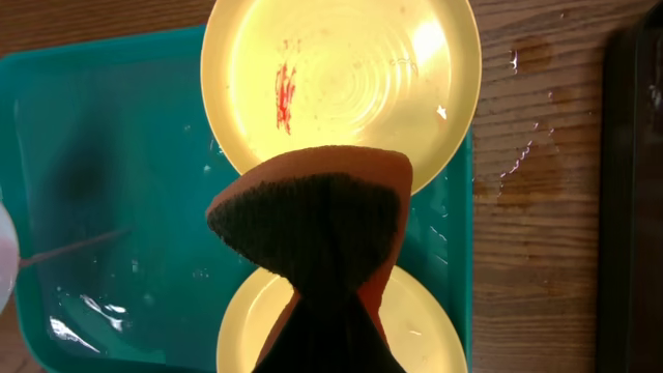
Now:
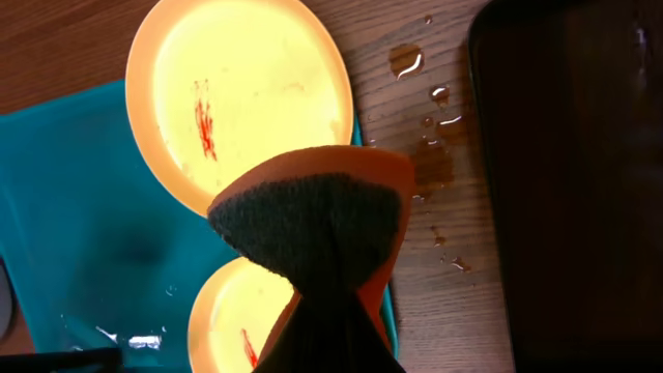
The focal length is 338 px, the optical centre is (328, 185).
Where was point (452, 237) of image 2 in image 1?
[546, 257]
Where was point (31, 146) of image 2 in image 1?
[61, 90]
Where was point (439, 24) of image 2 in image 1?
[576, 20]
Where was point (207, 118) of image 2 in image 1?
[289, 84]
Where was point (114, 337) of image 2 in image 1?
[118, 323]
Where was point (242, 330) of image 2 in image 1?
hidden
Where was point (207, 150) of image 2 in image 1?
[281, 121]
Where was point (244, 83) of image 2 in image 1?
[342, 51]
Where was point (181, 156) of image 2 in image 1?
[249, 124]
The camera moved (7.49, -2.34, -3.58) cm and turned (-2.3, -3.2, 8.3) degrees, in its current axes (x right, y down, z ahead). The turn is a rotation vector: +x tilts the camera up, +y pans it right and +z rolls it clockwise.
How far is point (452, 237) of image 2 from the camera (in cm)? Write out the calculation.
Same point in image 1: (546, 257)
Lens distortion: small
Without the rotation = (546, 257) rotated by (2.3, 3.2, -8.3) degrees = (580, 211)
Parallax in x = 580 - 452 = 128 px
Pixels from centre = 580 - 328 = 252 px
Depth = (focal length × move right - pixels from centre × move ahead) / parallax = (338 × 7.49 - 252 × (-3.58)) / 128 = (2531.62 - (-902.16)) / 128 = 3433.78 / 128 = 26.8 cm
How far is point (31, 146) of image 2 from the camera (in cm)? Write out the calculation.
Same point in image 1: (61, 90)
Lens distortion: small
Without the rotation = (61, 90) rotated by (2.3, 3.2, -8.3) degrees = (77, 117)
Parallax in x = 77 - 31 = 46 px
Pixels from centre = 77 - 328 = -251 px
Depth = (focal length × move right - pixels from centre × move ahead) / parallax = (338 × 7.49 - (-251) × (-3.58)) / 46 = (2531.62 - 898.58) / 46 = 1633.04 / 46 = 35.5 cm
